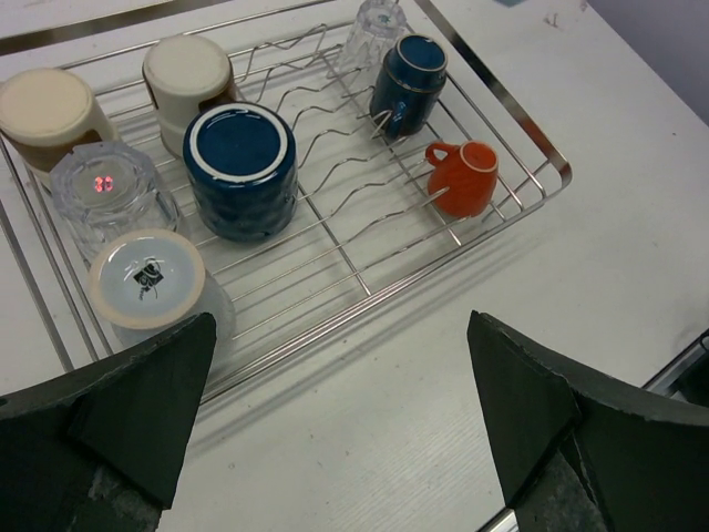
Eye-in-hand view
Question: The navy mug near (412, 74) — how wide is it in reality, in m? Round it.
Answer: 0.06 meters

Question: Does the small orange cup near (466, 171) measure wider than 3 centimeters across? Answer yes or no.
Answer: yes

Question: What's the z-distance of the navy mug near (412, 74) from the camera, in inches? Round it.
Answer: 15 inches

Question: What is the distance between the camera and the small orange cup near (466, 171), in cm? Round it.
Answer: 39 centimeters

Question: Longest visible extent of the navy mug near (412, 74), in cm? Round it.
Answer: 10 centimeters

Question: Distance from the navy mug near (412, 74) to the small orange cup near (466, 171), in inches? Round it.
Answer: 4 inches

